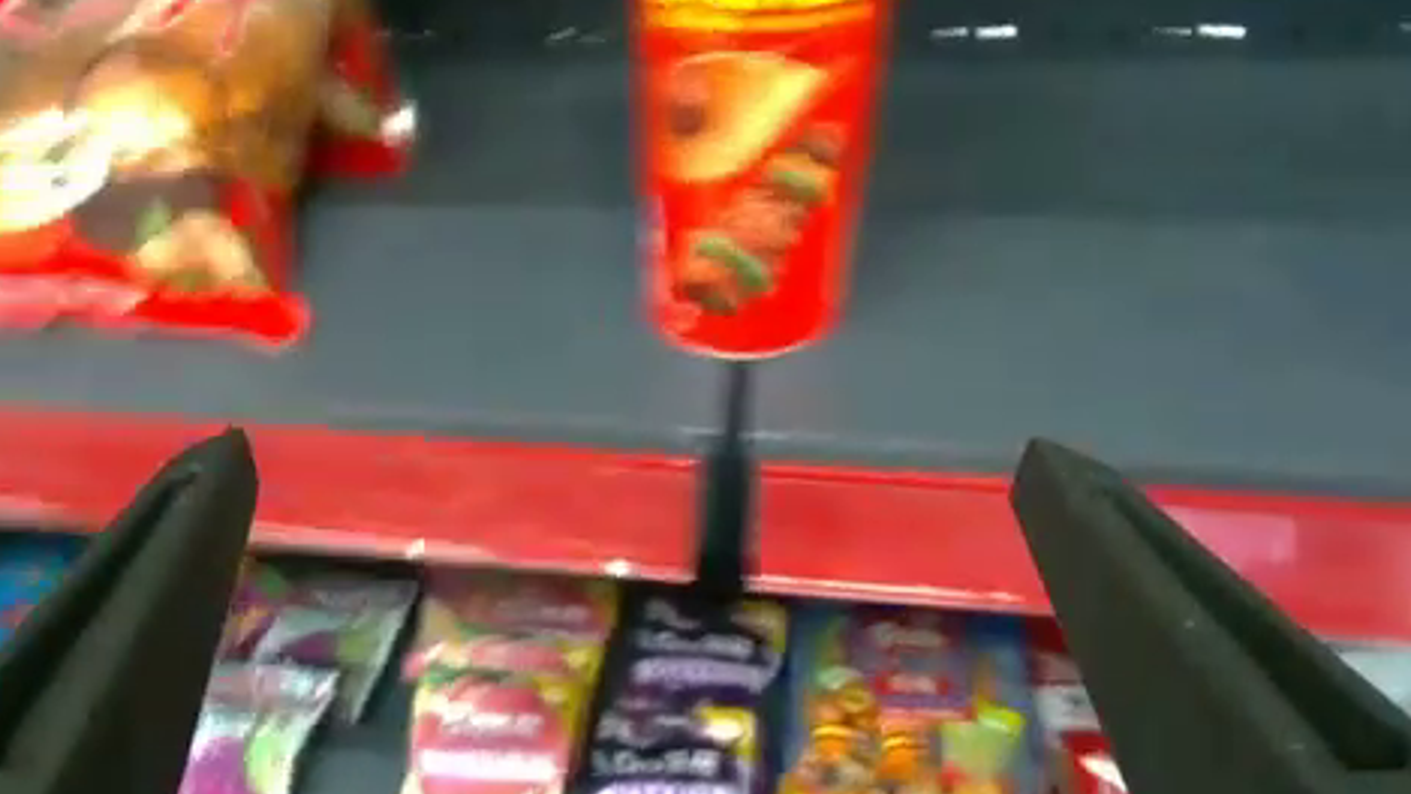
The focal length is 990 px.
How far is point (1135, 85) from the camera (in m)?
0.454
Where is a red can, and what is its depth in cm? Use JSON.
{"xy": [759, 142], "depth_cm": 27.3}
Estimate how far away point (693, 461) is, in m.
0.297
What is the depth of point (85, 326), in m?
0.385
